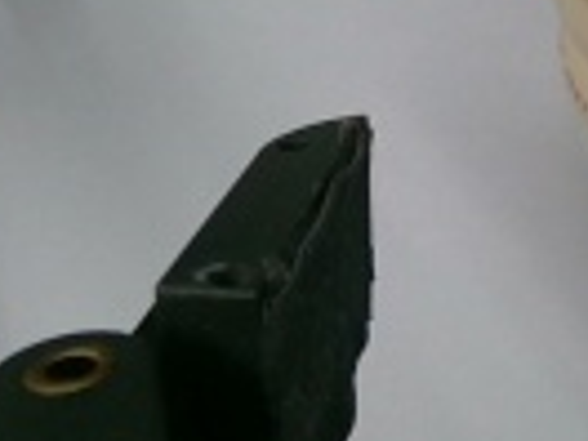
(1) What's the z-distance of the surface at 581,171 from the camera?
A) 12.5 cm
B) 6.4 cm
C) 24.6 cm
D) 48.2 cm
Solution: C
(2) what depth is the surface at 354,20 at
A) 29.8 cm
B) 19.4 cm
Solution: A
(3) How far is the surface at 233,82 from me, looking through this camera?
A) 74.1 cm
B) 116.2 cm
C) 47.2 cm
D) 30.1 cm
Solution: D
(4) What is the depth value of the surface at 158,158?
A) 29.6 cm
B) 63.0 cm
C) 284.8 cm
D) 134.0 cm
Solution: A
